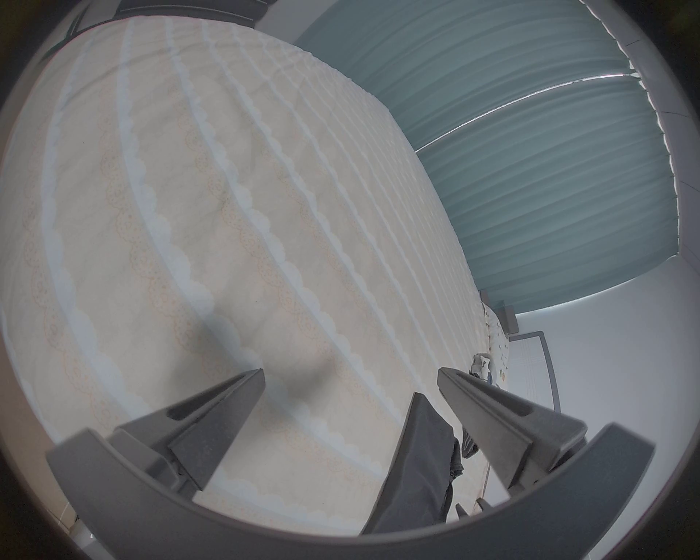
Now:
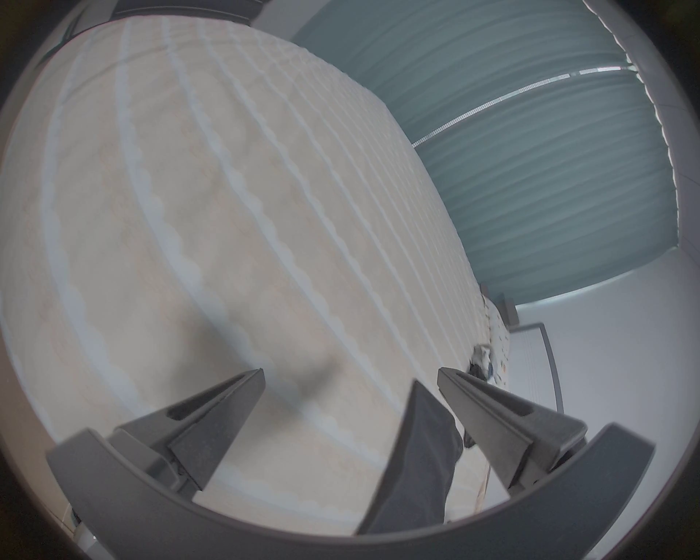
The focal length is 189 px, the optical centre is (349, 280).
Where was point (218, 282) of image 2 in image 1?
[226, 305]
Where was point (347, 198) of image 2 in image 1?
[352, 212]
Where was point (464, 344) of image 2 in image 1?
[464, 354]
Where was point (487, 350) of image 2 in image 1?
[486, 360]
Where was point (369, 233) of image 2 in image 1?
[374, 247]
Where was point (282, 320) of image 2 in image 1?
[289, 341]
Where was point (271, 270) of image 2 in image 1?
[279, 291]
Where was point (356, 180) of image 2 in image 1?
[361, 192]
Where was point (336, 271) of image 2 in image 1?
[342, 289]
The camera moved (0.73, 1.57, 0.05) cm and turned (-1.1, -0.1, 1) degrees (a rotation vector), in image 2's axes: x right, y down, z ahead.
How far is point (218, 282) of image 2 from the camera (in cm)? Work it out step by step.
Match in image 1: (226, 305)
Lens distortion: too large to triangulate
Depth by eye ≈ 11.8 cm
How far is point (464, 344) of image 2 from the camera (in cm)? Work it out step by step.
Match in image 1: (464, 354)
Lens distortion: too large to triangulate
Depth by eye ≈ 54.6 cm
